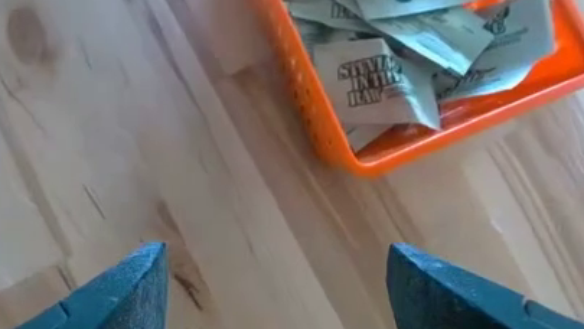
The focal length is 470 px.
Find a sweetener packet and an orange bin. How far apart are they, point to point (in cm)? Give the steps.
Sweetener packet: pixel (378, 87), depth ≈ 19.1 cm
Orange bin: pixel (478, 114), depth ≈ 17.2 cm
Offset across the image ≈ 3.4 cm
Depth offset = 19.1 − 17.2 = 1.9 cm
Total distance = √(offset across the image² + depth offset²) = √(3.4² + 1.9²) = 3.9 cm
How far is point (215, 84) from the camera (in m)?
0.22
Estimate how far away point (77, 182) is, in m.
0.21
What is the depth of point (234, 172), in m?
0.21
